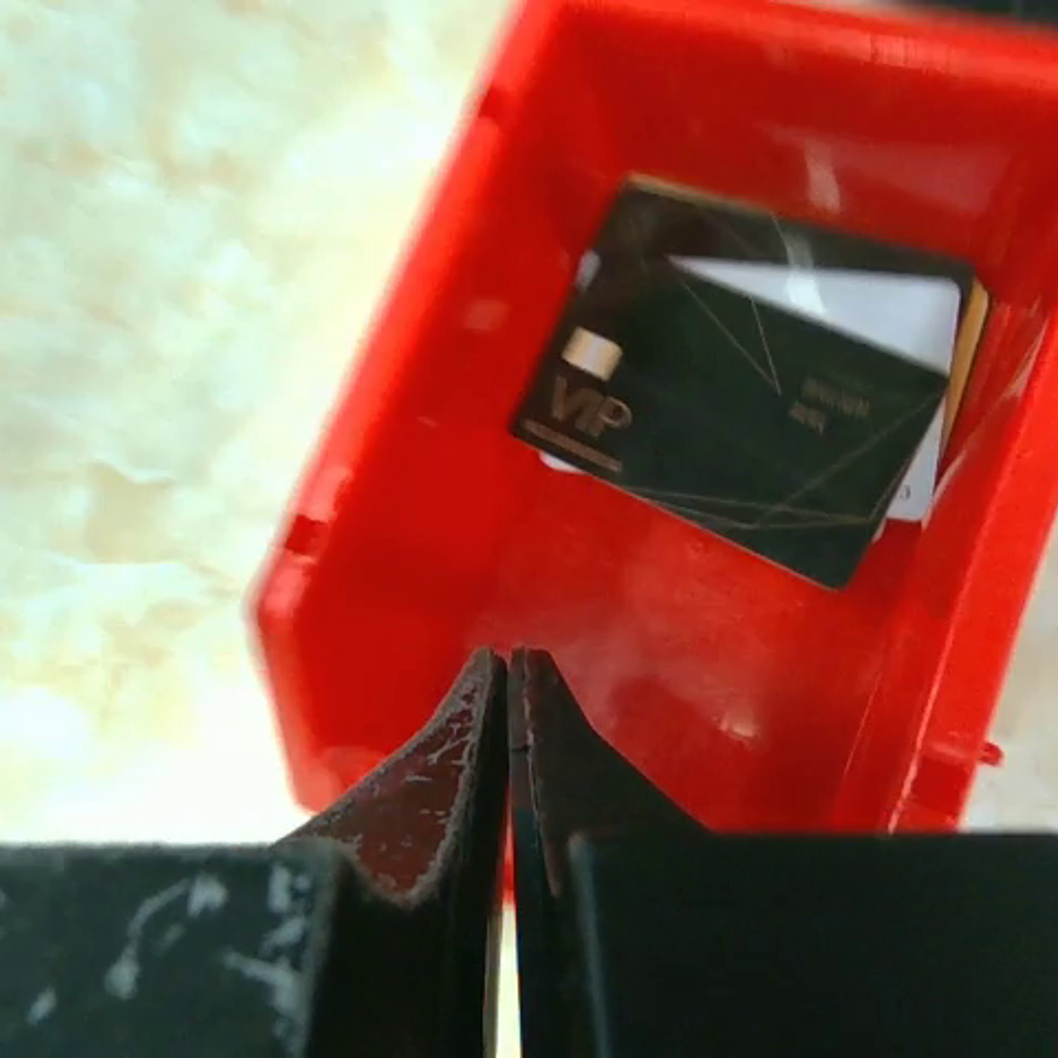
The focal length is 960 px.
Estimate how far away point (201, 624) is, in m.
0.260
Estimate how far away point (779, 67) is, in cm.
17.8
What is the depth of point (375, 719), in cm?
20.7
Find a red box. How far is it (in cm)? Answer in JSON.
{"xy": [964, 137], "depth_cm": 17.6}
